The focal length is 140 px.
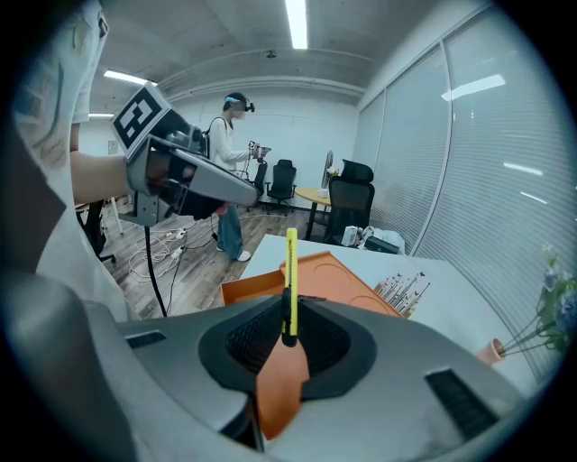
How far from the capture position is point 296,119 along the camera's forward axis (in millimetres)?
2494

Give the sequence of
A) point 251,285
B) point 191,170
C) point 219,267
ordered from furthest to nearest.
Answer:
point 219,267
point 251,285
point 191,170

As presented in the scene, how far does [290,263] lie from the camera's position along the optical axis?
121 millimetres

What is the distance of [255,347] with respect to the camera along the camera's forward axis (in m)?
0.066

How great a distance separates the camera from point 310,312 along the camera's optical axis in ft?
0.272

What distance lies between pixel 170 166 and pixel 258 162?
3.256m

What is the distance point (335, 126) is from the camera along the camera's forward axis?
242.6 cm

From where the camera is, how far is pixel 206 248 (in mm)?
1566

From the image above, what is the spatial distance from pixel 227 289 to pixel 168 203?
0.184 meters

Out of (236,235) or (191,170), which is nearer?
(191,170)

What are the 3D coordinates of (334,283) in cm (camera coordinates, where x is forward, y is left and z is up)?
(25.2, -8.9, -10.9)

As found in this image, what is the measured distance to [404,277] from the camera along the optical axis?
0.237m

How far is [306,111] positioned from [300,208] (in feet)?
7.425

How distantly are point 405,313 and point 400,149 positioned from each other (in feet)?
5.135

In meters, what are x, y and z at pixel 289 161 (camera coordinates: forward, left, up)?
(2.870, -0.013, 1.526)

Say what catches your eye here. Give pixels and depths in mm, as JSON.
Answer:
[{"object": "knife", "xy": [291, 283], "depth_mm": 112}, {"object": "box", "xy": [320, 280], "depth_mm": 258}]

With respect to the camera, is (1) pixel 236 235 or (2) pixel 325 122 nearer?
(1) pixel 236 235

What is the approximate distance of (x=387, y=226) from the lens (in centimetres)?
123.4
